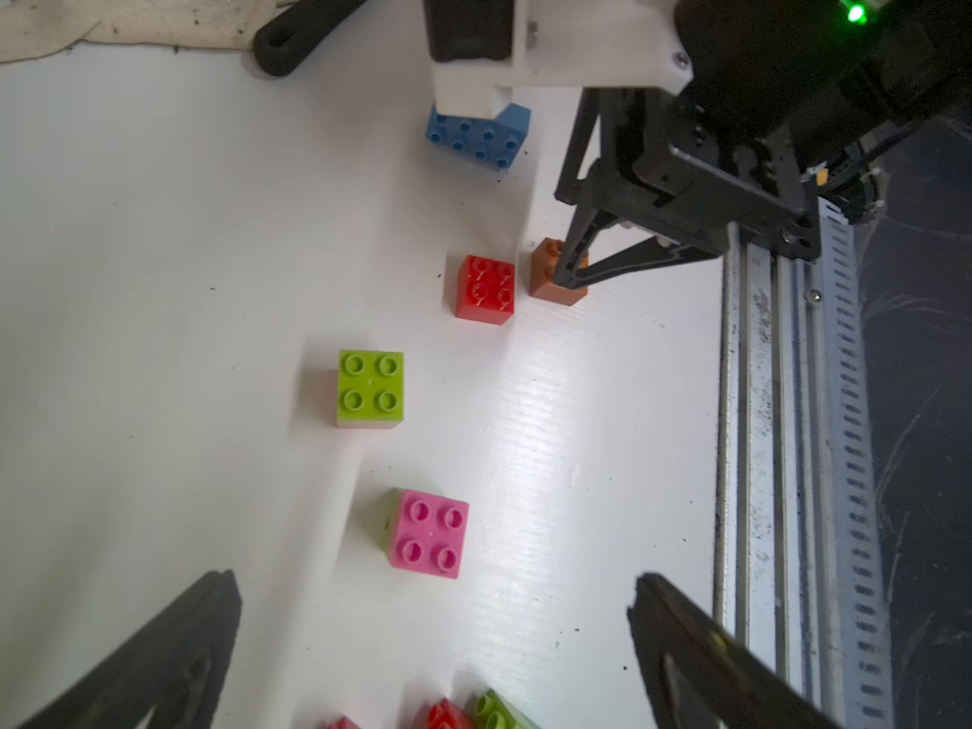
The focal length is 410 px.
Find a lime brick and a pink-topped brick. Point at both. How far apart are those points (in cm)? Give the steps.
Lime brick: pixel (369, 406), depth ~ 19.2 cm
Pink-topped brick: pixel (426, 545), depth ~ 18.3 cm
Gap in the image plane ~ 6.4 cm
Depth gap = 19.2 - 18.3 = 0.9 cm
Total distance = sqrt(gap in the image plane**2 + depth gap**2) = sqrt(6.4**2 + 0.9**2) = 6.5 cm
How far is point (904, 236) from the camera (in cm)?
37.1
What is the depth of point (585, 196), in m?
0.186
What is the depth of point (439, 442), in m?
0.234
